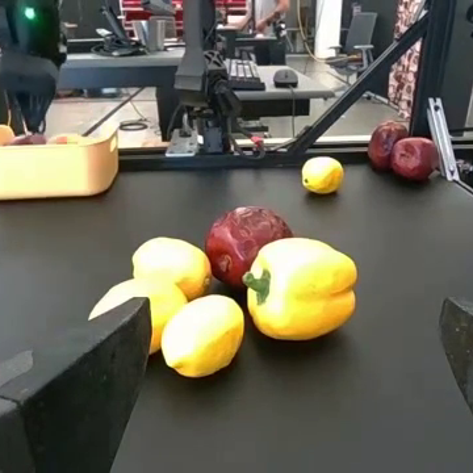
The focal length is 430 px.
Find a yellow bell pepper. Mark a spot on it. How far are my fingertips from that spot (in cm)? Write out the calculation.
Where the fingertips would meet: pixel (299, 315), depth ≈ 11.0 cm
Yellow bell pepper: pixel (301, 277), depth ≈ 30.2 cm
Forward = object depth - fingertip depth = 30.2 - 11.0 = 19.2 cm
Right of the fingertips ≈ 1.9 cm
Down from the fingertips ≈ 0.7 cm
Straight-line distance = √(forward² + right² + down²) = √(19.2² + 1.9² + 0.7²) = 19.3 cm
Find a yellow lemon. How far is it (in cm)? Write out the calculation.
Position in the image: (205, 329)
Opposite edges: (163, 336), (242, 336)
Span in the image = 242 - 163 = 79 px
Actual span ≈ 5.5 cm
Distance = focal length × actual span / span in the image = 430 × 5.5 / 79 = 29.9 cm
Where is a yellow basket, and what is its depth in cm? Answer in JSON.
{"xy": [36, 171], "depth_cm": 55.4}
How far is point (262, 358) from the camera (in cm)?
32.9
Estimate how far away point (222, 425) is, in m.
0.28
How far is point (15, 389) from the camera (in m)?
0.06
